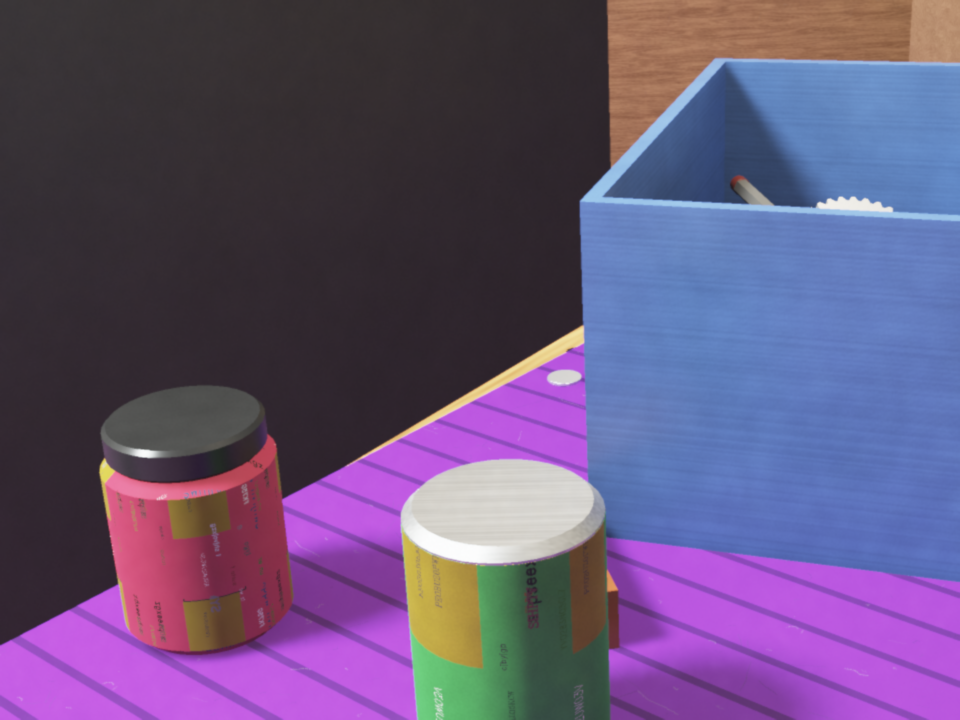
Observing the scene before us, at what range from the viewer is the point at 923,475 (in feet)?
2.195

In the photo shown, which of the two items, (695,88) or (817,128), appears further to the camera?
(817,128)

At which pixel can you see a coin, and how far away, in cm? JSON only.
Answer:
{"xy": [564, 378], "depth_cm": 91.1}

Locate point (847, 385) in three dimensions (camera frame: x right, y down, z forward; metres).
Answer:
(0.161, 0.011, 0.665)

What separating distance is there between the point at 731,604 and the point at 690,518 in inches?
2.16

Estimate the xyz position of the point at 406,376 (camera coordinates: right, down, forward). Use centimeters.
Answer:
(-6.2, 1.4, 127.4)

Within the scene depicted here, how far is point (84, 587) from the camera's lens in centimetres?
102.9

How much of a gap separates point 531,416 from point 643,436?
167 mm

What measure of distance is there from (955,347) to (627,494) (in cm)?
17.0

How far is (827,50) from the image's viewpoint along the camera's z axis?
359.2 centimetres

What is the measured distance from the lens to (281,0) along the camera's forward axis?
1071mm

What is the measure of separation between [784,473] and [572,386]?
0.761ft

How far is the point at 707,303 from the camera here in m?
0.672

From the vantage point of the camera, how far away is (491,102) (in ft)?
4.248

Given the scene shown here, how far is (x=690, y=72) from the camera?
11.922 ft

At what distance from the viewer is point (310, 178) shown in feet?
3.711

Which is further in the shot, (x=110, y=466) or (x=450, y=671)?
(x=110, y=466)

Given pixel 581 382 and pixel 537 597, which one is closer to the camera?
pixel 537 597
